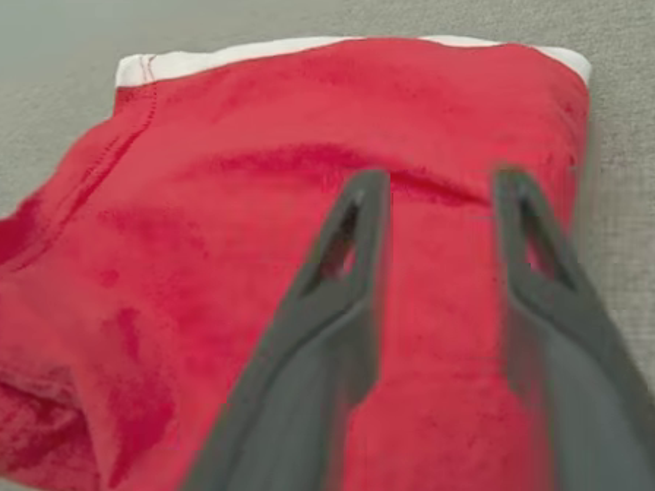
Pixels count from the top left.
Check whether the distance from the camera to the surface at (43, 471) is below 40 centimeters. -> yes
